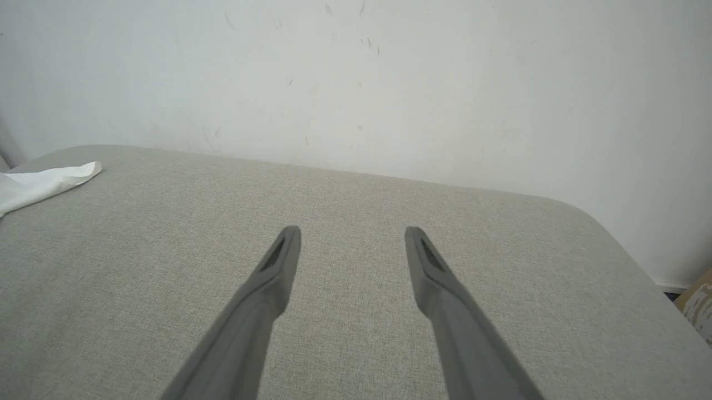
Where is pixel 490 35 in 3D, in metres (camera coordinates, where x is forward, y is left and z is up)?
(0.473, -0.242, 0.290)

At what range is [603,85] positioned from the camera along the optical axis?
0.486 metres

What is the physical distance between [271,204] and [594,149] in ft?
2.125

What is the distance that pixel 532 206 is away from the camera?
1.495ft

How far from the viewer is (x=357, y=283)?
284 millimetres

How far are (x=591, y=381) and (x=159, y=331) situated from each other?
371 millimetres

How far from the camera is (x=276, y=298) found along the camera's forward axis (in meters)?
0.084

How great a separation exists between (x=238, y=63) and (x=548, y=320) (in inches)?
26.37

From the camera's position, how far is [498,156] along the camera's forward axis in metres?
0.596

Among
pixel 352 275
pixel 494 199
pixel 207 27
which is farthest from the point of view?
pixel 207 27

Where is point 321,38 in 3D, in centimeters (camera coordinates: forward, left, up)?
(52.1, 6.2, 31.0)

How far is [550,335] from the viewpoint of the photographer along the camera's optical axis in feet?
0.823

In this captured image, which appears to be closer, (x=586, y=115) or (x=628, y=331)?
(x=628, y=331)

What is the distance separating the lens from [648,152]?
53.7 cm

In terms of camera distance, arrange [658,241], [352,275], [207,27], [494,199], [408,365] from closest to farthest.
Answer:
[408,365] → [352,275] → [494,199] → [207,27] → [658,241]

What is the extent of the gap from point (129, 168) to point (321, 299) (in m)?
0.438

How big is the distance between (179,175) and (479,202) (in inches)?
19.41

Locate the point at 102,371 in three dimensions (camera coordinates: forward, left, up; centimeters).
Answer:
(21.0, 20.3, -13.9)

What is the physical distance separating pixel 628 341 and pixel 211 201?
1.655ft

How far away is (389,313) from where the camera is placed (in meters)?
0.260

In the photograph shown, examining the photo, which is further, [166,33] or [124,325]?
[166,33]

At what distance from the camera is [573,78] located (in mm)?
489

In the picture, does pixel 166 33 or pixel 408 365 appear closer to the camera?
pixel 408 365
